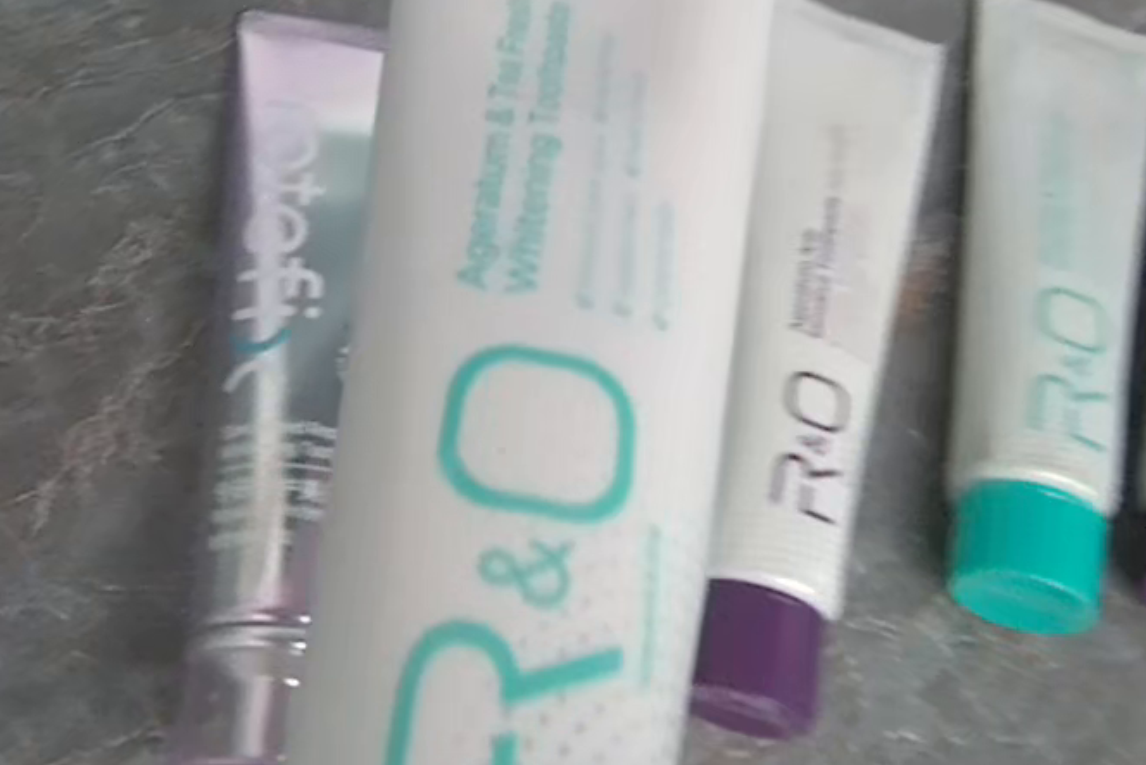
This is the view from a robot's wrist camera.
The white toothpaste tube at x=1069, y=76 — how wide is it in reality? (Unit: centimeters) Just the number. 4
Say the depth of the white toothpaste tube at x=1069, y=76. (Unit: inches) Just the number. 11
